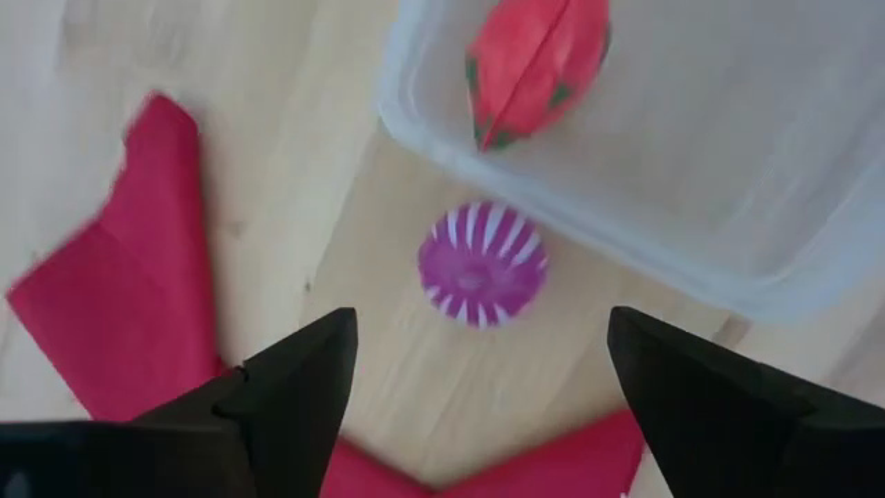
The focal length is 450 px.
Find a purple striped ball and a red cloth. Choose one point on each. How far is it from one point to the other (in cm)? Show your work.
Purple striped ball: at (481, 263), depth ≈ 17.8 cm
Red cloth: at (107, 289), depth ≈ 25.6 cm
Gap in the image plane ≈ 21.1 cm
Depth gap = 25.6 − 17.8 = 7.8 cm
Straight-line distance = √(gap in the image plane² + depth gap²) = √(21.1² + 7.8²) = 22.5 cm
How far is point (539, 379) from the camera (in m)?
0.226
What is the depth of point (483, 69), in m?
0.161
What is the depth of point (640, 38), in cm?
18.8
